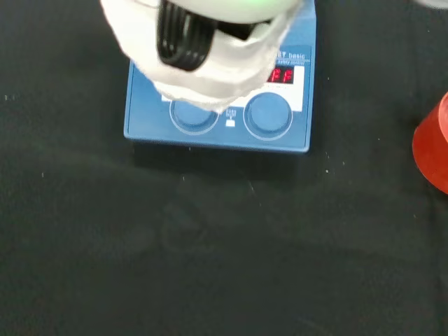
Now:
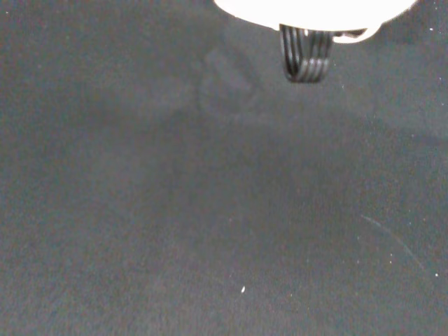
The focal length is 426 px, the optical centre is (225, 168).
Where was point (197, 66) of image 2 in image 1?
[157, 216]
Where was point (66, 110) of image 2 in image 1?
[55, 263]
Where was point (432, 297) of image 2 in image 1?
out of view
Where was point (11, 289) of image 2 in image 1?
out of view
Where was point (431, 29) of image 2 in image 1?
[326, 170]
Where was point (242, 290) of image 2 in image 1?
out of view
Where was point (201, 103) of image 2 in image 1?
[162, 243]
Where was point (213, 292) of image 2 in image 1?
out of view
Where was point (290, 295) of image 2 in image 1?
out of view
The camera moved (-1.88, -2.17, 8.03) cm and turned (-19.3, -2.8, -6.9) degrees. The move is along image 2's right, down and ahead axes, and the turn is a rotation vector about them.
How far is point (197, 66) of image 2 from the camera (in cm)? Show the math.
Match in image 1: (157, 216)
Lens distortion: small
Without the rotation = (157, 216) rotated by (19.3, 2.8, 6.9) degrees = (181, 64)
Parallax in x = 181 - 197 = -16 px
Pixels from centre = 181 - 225 = -44 px
Depth = (focal length * move right - pixels from centre * move ahead) / parallax = (426 * (-1.88) - (-44) * 8.03) / (-16) = (-800.88 - (-353.32)) / (-16) = -447.56 / (-16) = 28.0 cm
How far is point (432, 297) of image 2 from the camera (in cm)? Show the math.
Match in image 1: out of view, so can't triangulate
Estimated depth ~ 26.1 cm
